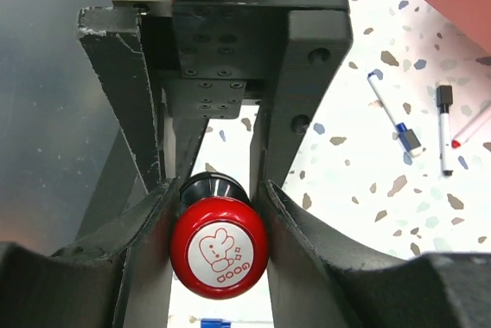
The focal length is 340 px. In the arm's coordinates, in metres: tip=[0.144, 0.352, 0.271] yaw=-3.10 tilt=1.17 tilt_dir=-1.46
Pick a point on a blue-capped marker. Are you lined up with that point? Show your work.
Blue-capped marker: at (407, 137)
Where the gripper would land if lowered vertically: (257, 225)
Offset right in the image ≈ 0.173 m
Offset up in the image ≈ 0.093 m
Image right, in the arm's axes = (cos(yaw), sin(yaw)) = (cos(-3.10), sin(-3.10)) = (-0.999, -0.042)
Image up, in the arm's axes = (-sin(yaw), cos(yaw)) = (0.042, -0.999)
Move = offset right * image right + offset up * image up = 0.173 * (-0.999, -0.042) + 0.093 * (0.042, -0.999) = (-0.169, -0.100) m
Goal = tip + move = (0.144, 0.352) + (-0.169, -0.100) = (-0.025, 0.252) m
Distance to move = sqrt((-0.169)^2 + (-0.100)^2) = 0.196 m
Lined up (within 0.02 m)? 0.196 >= 0.02, so no
